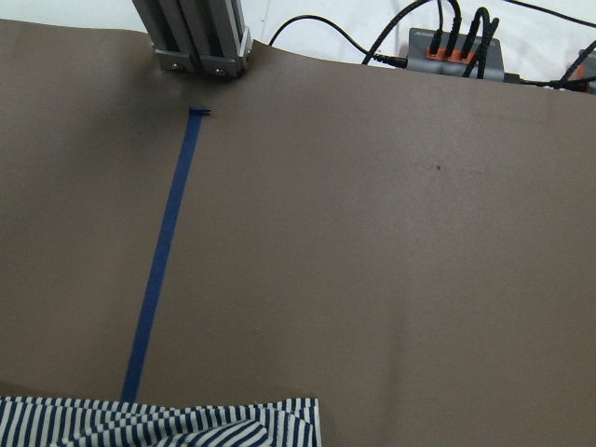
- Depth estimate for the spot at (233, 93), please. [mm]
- Depth: 334 millimeters.
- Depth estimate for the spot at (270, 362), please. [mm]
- Depth: 283 millimeters.
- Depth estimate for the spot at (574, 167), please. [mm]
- Depth: 319 millimeters.
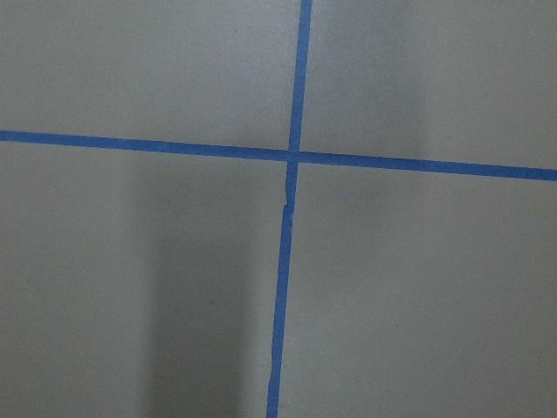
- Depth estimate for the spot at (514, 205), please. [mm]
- Depth: 354 millimeters.
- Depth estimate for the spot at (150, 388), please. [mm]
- Depth: 367 millimeters.
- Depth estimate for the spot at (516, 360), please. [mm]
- Depth: 352 millimeters.
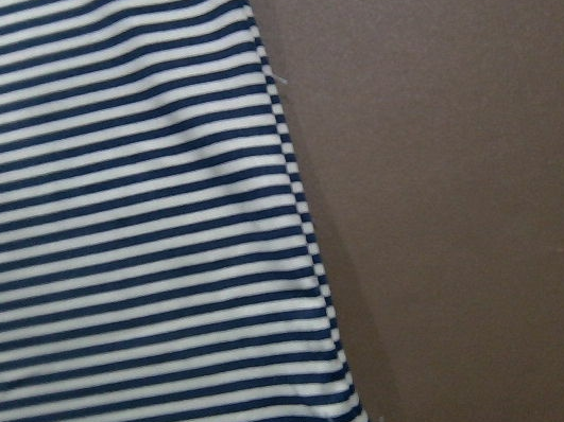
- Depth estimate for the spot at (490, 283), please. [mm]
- Depth: 145 millimeters.
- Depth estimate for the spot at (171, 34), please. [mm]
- Depth: 154 millimeters.
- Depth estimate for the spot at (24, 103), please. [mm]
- Depth: 158 millimeters.
